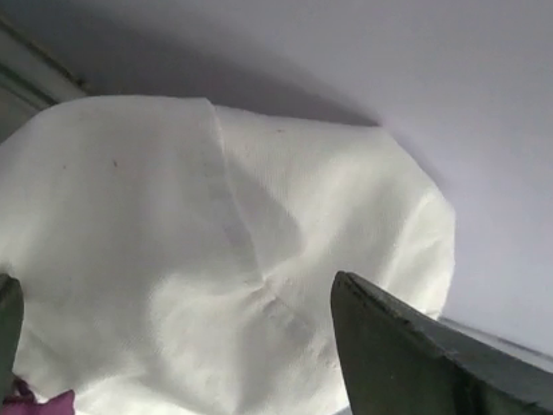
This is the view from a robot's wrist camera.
The distance between the lens and the spot at pixel (348, 351) is 138 mm.
From the viewpoint of this photo, the spot at pixel (354, 202) is 166 mm away.
In this image, the depth of the spot at pixel (454, 95) is roughly 145 mm.
In this image, the depth of the spot at pixel (485, 371) is roughly 90 mm.
In the comparison between the spot at pixel (392, 218) and the spot at pixel (66, 147), the closer to the camera is the spot at pixel (66, 147).
